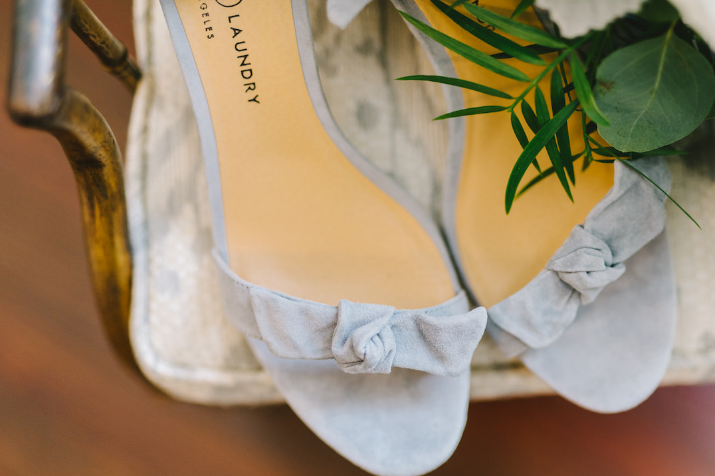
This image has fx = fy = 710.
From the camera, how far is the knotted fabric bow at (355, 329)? The depth is 29cm.
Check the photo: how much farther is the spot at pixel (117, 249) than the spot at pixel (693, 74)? About 9cm further away.
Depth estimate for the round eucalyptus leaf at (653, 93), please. 22cm or so.
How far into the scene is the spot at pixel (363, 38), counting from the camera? It's about 34cm away.
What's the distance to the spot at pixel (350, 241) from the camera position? 33cm.
